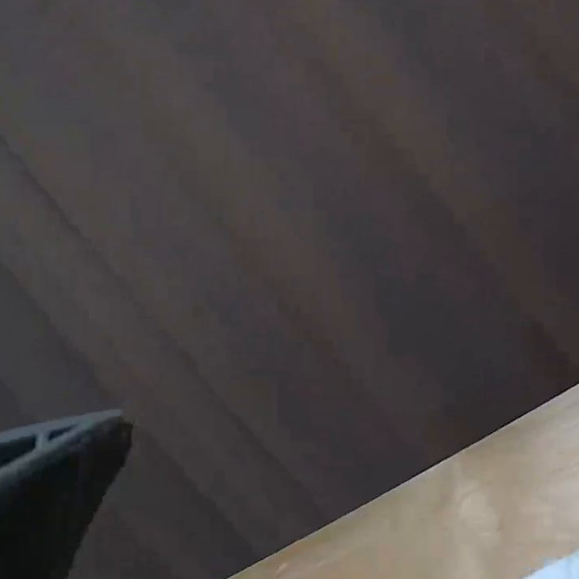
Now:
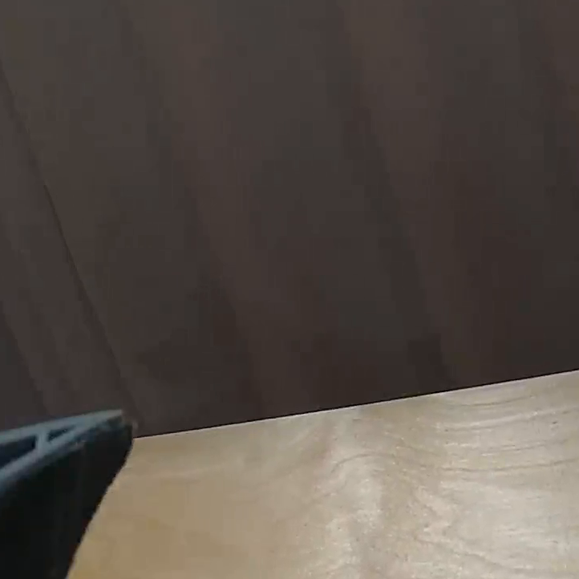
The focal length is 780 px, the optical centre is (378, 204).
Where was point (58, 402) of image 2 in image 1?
[257, 532]
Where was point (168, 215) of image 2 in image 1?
[289, 332]
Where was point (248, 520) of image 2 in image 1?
[396, 573]
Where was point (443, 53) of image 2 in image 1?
[465, 102]
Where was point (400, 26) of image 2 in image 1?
[419, 94]
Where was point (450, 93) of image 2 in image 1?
[486, 133]
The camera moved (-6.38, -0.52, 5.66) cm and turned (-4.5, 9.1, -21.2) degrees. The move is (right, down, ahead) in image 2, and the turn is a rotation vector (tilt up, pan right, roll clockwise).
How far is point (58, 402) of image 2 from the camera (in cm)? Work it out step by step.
In image 1: (257, 532)
Lens distortion: too large to triangulate
Depth ≈ 118.4 cm
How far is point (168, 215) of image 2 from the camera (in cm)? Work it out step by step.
In image 1: (289, 332)
Lens distortion: small
Without the rotation = (289, 332) rotated by (4.5, -9.1, 21.2) degrees = (133, 209)
Parallax in x = 133 - 168 = -35 px
Pixels from centre = 133 - 378 = -245 px
Depth = (focal length · move right - pixels from centre · move ahead) / parallax = (780 · (-6.38) - (-245) · 5.66) / (-35) = (-4976.4 - (-1386.7)) / (-35) = -3589.7 / (-35) = 102.6 cm
